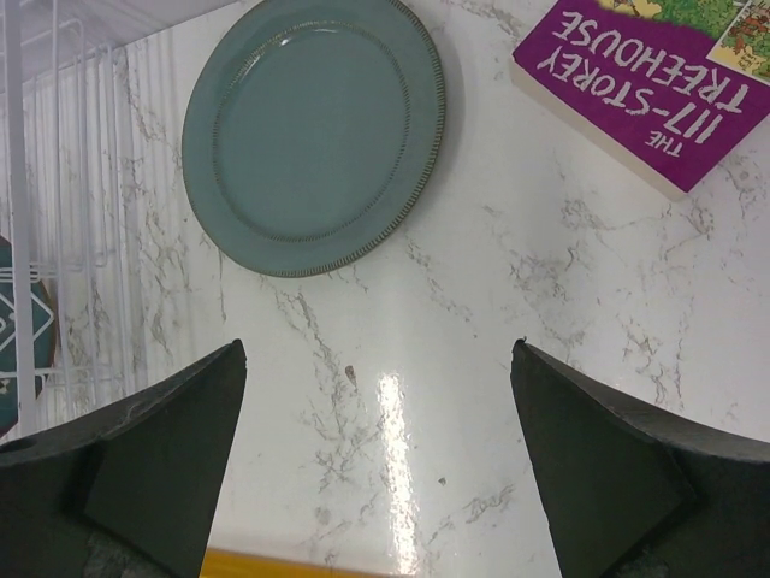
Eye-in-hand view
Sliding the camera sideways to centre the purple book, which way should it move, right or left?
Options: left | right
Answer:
right
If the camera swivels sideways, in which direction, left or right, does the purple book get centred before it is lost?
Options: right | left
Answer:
right
